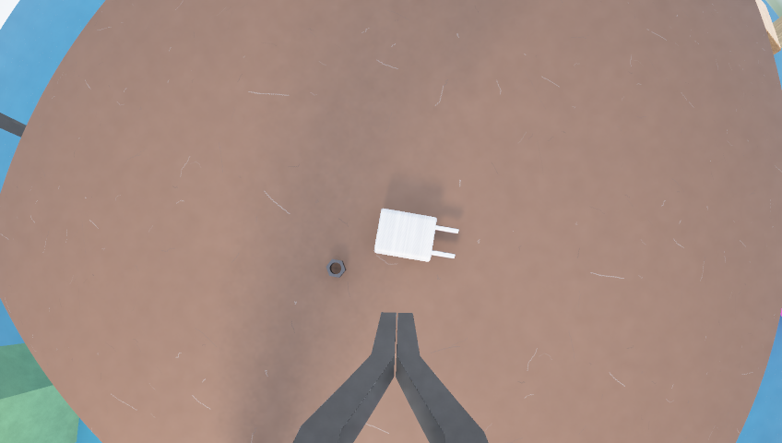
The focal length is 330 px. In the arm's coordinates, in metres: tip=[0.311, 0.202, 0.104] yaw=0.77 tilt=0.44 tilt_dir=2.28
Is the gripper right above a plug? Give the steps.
Plug: pixel (409, 235)
Going straight down, the gripper lands at: (393, 301)
Gap right in the image ≈ 0.010 m
Gap up in the image ≈ 0.049 m
Image right, in the arm's axes = (cos(yaw), sin(yaw)) = (cos(0.77), sin(0.77)) = (0.718, 0.696)
Image up, in the arm's axes = (-sin(yaw), cos(yaw)) = (-0.696, 0.718)
Move = gap right × image right + gap up × image up = 0.010 × (0.718, 0.696) + 0.049 × (-0.696, 0.718) = (-0.027, 0.042) m
Goal = tip + move = (0.311, 0.202) + (-0.027, 0.042) = (0.284, 0.244) m
Distance to move = √((-0.027)² + 0.042²) = 0.050 m
Lined up (within 0.02 m)? 0.050 ≥ 0.02, so no
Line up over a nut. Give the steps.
Nut: pixel (330, 270)
Going straight down, the gripper lands at: (393, 301)
Gap right in the image ≈ -0.048 m
Gap up in the image ≈ 0.021 m
Image right, in the arm's axes = (cos(yaw), sin(yaw)) = (cos(0.77), sin(0.77)) = (0.718, 0.696)
Image up, in the arm's axes = (-sin(yaw), cos(yaw)) = (-0.696, 0.718)
Move = gap right × image right + gap up × image up = -0.048 × (0.718, 0.696) + 0.021 × (-0.696, 0.718) = (-0.049, -0.018) m
Goal = tip + move = (0.311, 0.202) + (-0.049, -0.018) = (0.262, 0.184) m
Distance to move = √((-0.049)² + (-0.018)²) = 0.052 m
Lined up before the move (within 0.02 m)? 0.052 ≥ 0.02, so no
